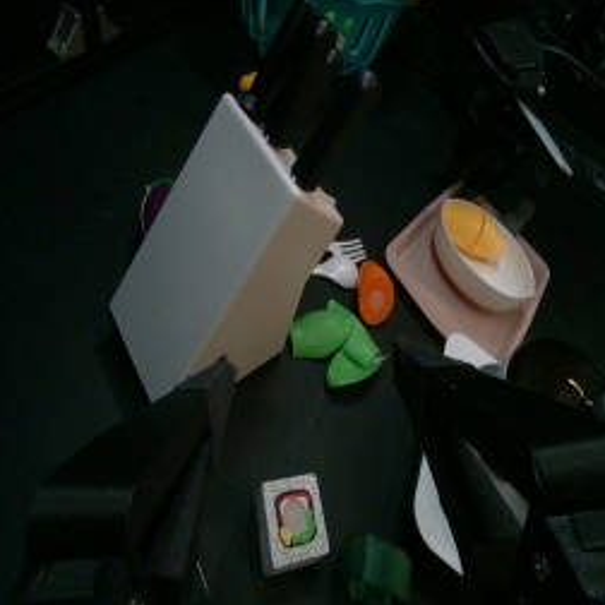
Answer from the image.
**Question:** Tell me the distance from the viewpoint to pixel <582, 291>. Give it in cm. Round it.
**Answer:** 56

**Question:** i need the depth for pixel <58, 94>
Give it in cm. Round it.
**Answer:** 42

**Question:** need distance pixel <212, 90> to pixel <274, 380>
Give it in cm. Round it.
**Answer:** 33

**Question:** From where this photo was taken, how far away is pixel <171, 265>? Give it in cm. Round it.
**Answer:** 26

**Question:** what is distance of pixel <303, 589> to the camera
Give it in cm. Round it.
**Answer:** 27

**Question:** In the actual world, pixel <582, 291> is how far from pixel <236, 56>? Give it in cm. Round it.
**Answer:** 58

